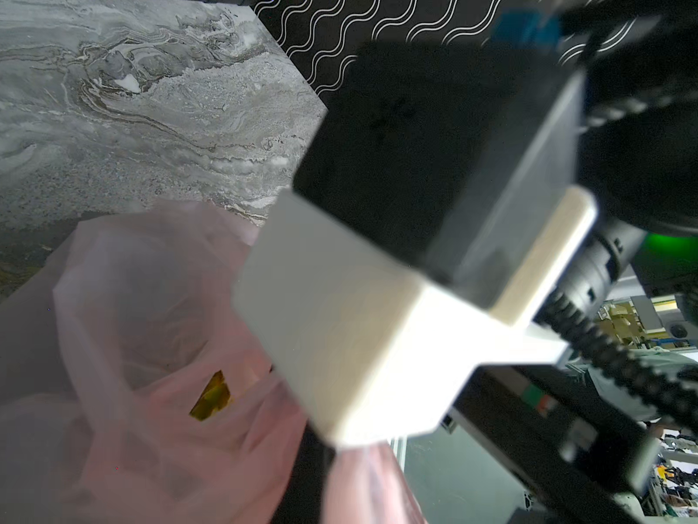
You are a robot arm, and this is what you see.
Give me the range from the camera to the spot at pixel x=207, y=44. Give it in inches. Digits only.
14.1
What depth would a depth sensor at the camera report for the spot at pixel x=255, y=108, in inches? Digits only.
15.5
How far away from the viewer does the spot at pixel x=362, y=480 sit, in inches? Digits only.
2.5
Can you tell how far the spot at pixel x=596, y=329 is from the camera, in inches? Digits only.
3.6
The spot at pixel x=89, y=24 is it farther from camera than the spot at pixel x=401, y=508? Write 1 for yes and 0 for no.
1
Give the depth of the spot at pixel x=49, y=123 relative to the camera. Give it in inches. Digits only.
8.4
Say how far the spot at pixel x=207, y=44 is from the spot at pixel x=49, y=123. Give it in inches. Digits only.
8.8
